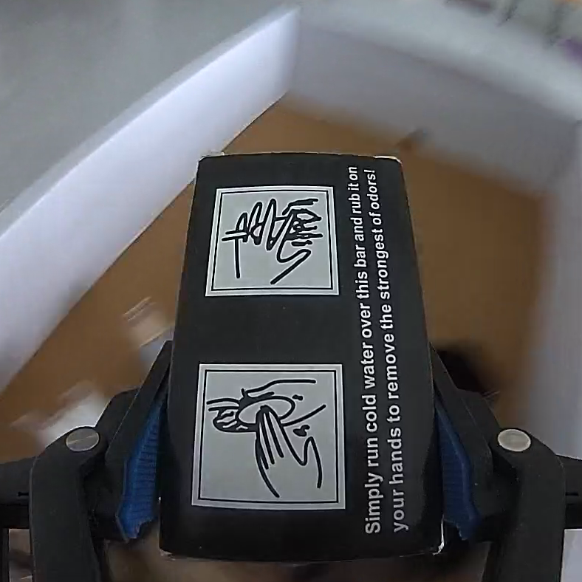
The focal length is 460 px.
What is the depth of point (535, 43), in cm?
200.9
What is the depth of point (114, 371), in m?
0.261
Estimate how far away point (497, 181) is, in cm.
38.8
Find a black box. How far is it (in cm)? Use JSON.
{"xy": [298, 451], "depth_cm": 8.5}
